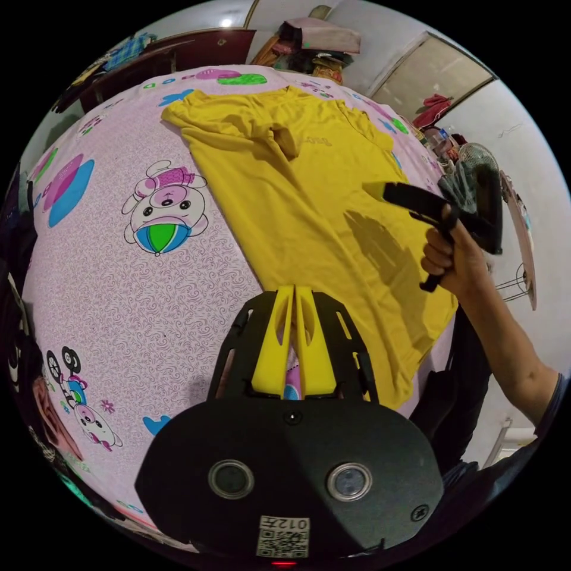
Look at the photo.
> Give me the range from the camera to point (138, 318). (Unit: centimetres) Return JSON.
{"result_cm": 12.4}
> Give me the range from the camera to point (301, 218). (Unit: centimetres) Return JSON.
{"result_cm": 18.4}
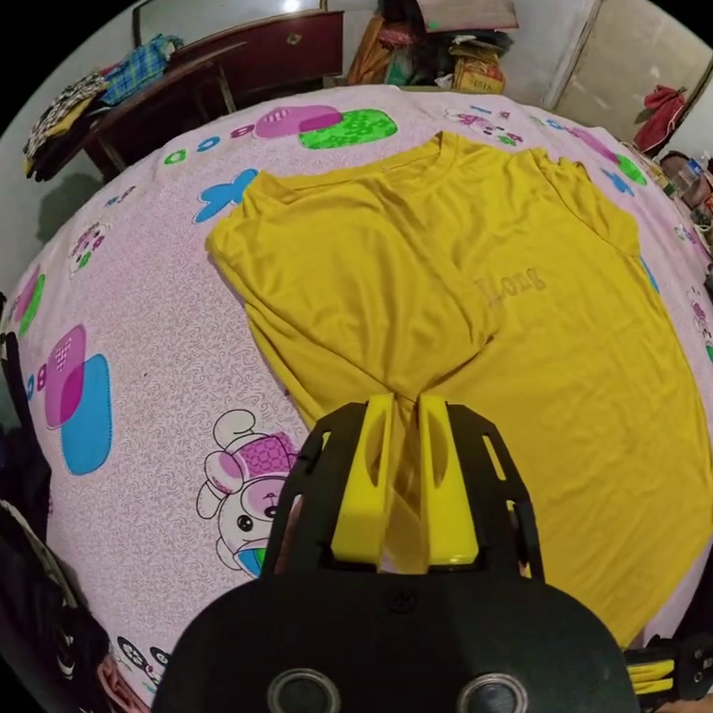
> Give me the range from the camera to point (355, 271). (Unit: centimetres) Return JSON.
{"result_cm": 19.8}
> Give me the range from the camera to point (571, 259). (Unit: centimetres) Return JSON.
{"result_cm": 20.5}
